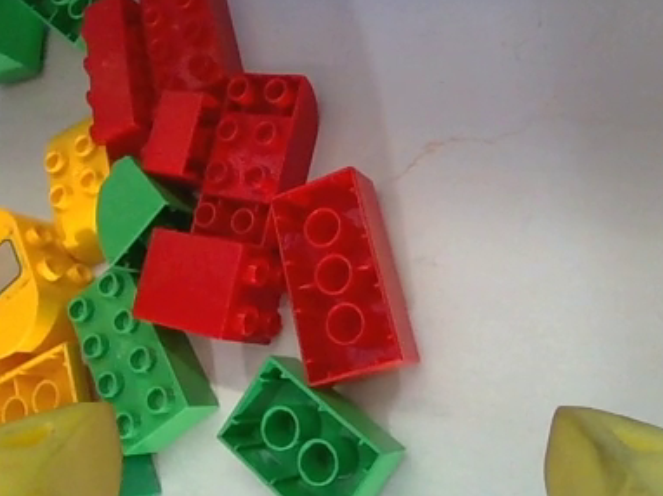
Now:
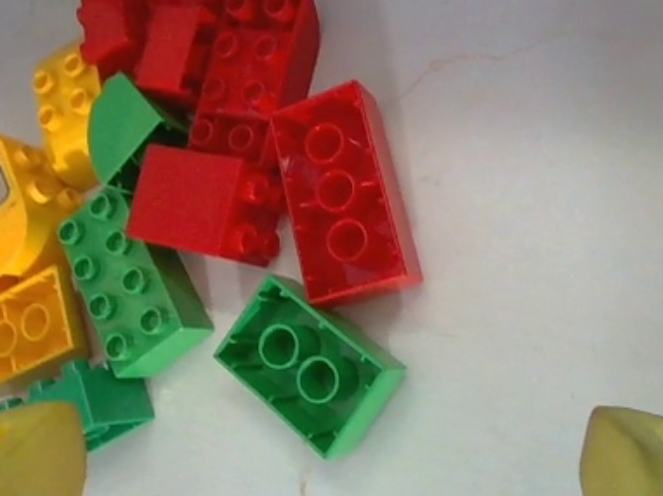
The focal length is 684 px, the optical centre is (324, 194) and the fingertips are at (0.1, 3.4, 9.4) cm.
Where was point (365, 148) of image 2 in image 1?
[361, 233]
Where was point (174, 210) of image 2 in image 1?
[179, 291]
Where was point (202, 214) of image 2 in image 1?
[206, 295]
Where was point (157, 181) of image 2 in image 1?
[162, 262]
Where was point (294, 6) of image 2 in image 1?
[293, 92]
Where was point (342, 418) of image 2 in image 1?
out of view
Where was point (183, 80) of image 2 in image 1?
[187, 164]
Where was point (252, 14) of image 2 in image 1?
[253, 100]
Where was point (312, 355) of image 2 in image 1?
[312, 437]
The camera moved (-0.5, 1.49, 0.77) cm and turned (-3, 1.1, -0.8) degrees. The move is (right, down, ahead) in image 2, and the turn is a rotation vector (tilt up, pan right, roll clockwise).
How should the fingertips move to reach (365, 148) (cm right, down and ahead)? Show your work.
In image 1: (361, 233)
Lens distortion: small
Corrected for the turn = (361, 233) rotated by (3, -1.1, 0.8) degrees = (347, 198)
Shift in y = 198 - 148 = 50 px
Pixels from centre = 198 - 194 = 4 px
Depth = (focal length · move down - pixels from centre · move ahead) / shift = (684 · 1.49 - 4 · 0.77) / 50 = (1019.16 - 3.08) / 50 = 1016.08 / 50 = 20.3 cm
Right of the camera = (x - centre x) · depth / focal length = (365 - 324) · 20.3 / 684 = 1.2 cm
Down from the camera = (y - centre y) · depth / focal length = (148 - 194) · 20.3 / 684 = -1.4 cm
From the fingertips = (right, down, depth) - fingertips = (1.2, -1.4, 20.3) - (0.1, 3.4, 9.4) = (1.1, -4.8, 10.9) cm
Between the fingers? no
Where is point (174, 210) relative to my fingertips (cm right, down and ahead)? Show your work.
In image 1: (179, 291)
Lens distortion: small
Corrected for the turn = (179, 291) rotated by (3, -1.1, 0.8) degrees = (165, 253)
Shift in y = 253 - 210 = 43 px
Pixels from centre = 253 - 194 = 59 px
Depth = (focal length · move down - pixels from centre · move ahead) / shift = (684 · 1.49 - 59 · 0.77) / 43 = (1019.16 - 45.43) / 43 = 973.73 / 43 = 22.6 cm
Right of the camera = (x - centre x) · depth / focal length = (174 - 324) · 22.6 / 684 = -5.0 cm
Down from the camera = (y - centre y) · depth / focal length = (210 - 194) · 22.6 / 684 = 0.5 cm
From the fingertips = (right, down, depth) - fingertips = (-5.0, 0.5, 22.6) - (0.1, 3.4, 9.4) = (-5.1, -2.9, 13.2) cm
Between the fingers? no
